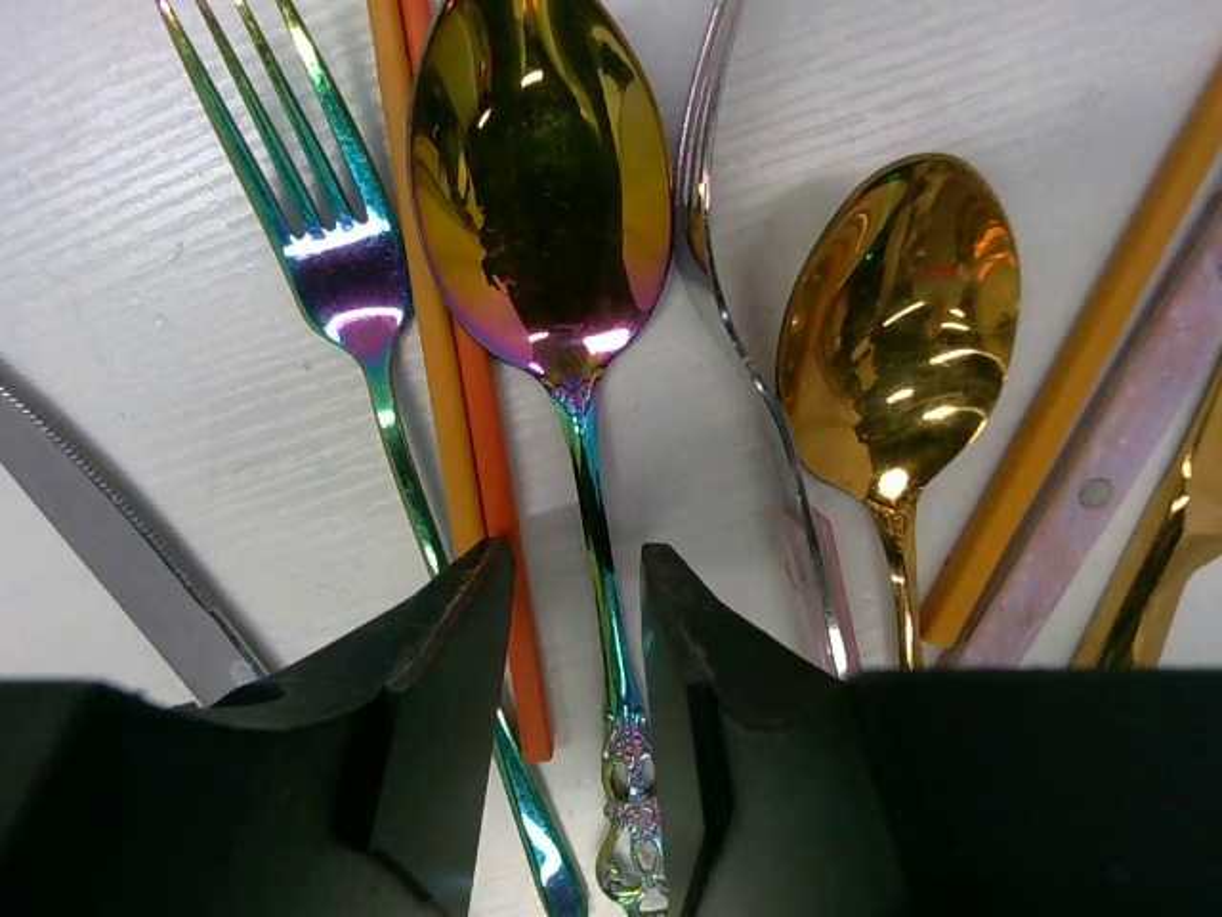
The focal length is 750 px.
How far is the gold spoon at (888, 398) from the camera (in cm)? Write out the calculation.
True size ≈ 3.6 cm
Edge pixels: (776, 364), (983, 427)
Size in pixels = √((983 - 776)² + (427 - 364)²) = 216 px
Depth = focal length · true size / size in pixels = 750 · 3.6 / 216 = 12.5 cm
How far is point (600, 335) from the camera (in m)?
0.126
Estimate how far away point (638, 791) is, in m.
0.174
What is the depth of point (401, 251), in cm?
13.3
